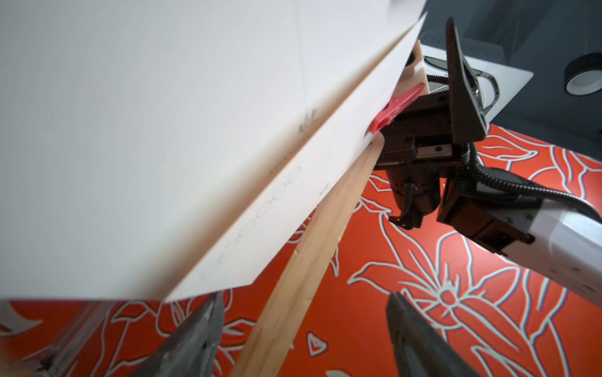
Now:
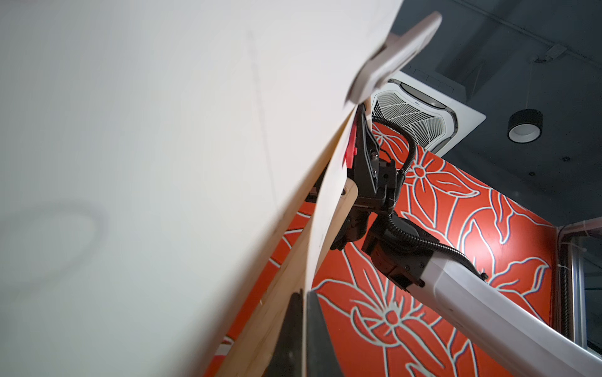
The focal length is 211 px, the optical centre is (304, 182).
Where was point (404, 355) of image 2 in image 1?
[468, 337]
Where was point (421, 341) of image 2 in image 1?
[487, 322]
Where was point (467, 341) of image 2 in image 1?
[546, 320]
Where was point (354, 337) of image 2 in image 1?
hidden
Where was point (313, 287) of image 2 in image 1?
[357, 272]
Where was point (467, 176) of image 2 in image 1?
[520, 136]
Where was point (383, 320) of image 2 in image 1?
[438, 301]
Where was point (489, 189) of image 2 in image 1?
[550, 147]
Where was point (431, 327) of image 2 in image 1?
[497, 306]
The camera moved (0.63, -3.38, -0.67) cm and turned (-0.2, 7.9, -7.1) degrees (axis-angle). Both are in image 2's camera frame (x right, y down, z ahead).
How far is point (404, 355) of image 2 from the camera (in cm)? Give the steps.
Match in image 1: (468, 337)
Lens distortion: small, but non-square pixels can throw off triangulation
Estimated depth ≈ 44.7 cm
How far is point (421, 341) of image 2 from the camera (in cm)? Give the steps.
Match in image 1: (487, 322)
Lens distortion: small, but non-square pixels can throw off triangulation
Estimated depth ≈ 46.1 cm
